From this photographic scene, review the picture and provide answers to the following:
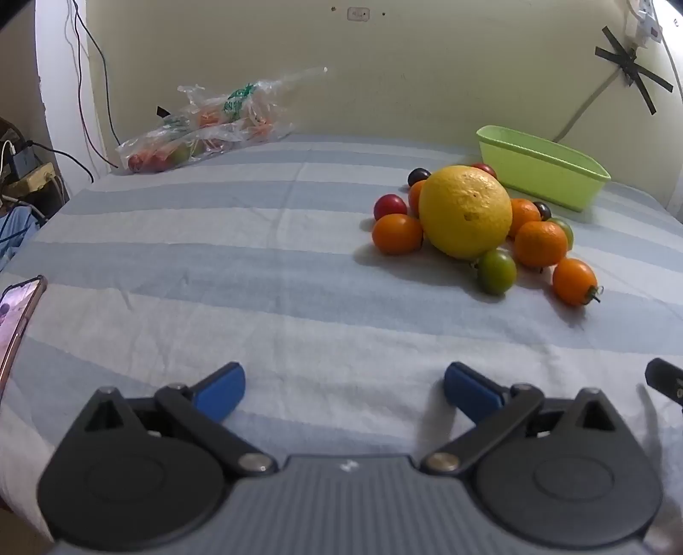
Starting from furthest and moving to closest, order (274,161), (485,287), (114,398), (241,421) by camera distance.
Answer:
(274,161), (485,287), (241,421), (114,398)

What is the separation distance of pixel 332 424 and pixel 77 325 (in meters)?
0.191

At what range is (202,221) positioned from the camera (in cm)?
25.5

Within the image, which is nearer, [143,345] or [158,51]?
[143,345]

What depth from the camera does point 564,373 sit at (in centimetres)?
14.3

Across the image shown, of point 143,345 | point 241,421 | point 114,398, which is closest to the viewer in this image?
point 114,398

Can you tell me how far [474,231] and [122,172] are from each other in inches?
20.42

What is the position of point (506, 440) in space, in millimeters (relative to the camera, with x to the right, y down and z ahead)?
(41, 38, 68)

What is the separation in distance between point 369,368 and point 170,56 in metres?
0.623

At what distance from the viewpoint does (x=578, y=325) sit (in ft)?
0.548

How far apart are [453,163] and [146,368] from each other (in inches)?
15.96

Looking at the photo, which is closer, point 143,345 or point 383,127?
point 143,345

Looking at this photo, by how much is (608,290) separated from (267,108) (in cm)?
51.2

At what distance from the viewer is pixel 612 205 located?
1.085 ft

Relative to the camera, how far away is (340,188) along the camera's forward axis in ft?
0.977

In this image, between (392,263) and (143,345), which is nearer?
(143,345)

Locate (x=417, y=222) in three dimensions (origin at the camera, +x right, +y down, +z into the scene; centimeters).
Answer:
(4.7, -4.8, 20.7)

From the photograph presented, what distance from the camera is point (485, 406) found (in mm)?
100

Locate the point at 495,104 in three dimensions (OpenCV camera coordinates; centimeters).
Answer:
(24.5, -31.4, 41.8)

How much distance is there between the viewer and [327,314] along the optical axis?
17.8 cm

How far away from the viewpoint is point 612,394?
129 millimetres

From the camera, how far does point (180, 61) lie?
0.399 m

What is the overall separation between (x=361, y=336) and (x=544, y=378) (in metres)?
0.103
